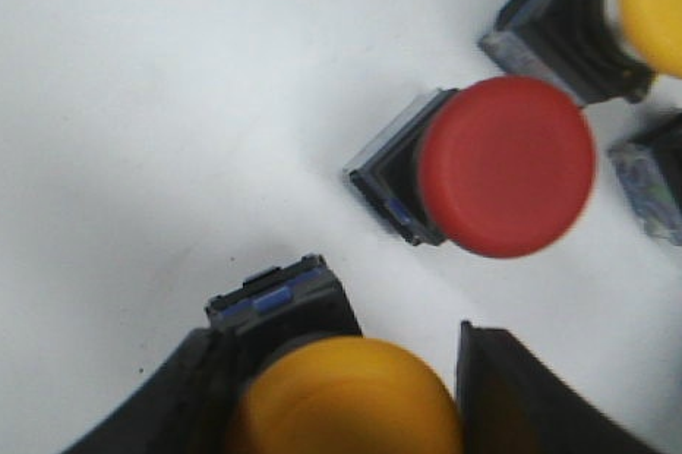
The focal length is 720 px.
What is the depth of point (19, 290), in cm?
20.0
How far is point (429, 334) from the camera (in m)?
0.225
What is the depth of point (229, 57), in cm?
20.6
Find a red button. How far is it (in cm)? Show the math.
Location: (507, 164)
Edges: (507, 76), (507, 257)
Apparent size = 257 - 76 = 181 px
Actual size ≈ 3.7 cm
Depth = focal length × actual size / apparent size = 720 × 3.7 / 181 = 14.7 cm
